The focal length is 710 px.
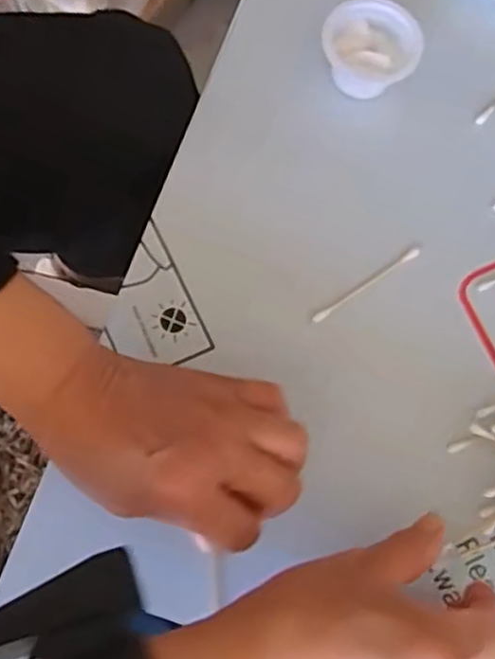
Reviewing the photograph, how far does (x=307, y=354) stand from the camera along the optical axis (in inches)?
15.44

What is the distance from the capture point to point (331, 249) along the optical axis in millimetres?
413

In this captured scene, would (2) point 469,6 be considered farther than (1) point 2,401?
Yes

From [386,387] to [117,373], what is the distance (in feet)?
0.489

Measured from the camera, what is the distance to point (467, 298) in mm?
409

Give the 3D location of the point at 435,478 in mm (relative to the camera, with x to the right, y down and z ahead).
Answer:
(98, 78, 374)

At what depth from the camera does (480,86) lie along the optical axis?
0.442 m

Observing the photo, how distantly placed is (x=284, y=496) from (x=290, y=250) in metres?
0.148

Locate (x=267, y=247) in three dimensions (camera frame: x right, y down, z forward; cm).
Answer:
(1.1, -4.6, 41.2)

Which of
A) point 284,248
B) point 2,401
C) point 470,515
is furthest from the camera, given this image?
point 284,248

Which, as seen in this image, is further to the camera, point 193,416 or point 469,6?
point 469,6

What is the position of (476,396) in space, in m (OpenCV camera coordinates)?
(0.123, 0.037, 0.391)

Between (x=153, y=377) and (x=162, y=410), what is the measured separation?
2.6 centimetres

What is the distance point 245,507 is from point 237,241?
0.521ft

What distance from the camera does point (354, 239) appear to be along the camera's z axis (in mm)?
416

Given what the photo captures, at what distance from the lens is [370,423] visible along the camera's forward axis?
384mm

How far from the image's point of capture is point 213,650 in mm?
262

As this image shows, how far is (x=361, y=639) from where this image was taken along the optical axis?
10.87 inches

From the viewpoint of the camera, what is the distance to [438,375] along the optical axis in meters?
0.393

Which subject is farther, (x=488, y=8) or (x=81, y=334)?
(x=488, y=8)

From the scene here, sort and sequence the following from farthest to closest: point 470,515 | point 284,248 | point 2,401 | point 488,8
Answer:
point 488,8, point 284,248, point 470,515, point 2,401

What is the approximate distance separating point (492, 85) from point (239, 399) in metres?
0.254

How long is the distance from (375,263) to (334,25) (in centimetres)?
13.4
